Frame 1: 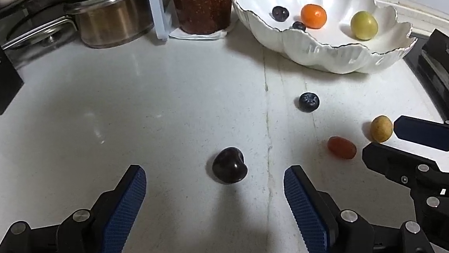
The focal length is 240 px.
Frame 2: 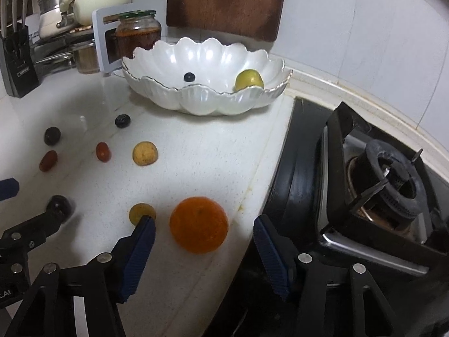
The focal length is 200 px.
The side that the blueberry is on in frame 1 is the right.
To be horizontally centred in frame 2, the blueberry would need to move right.
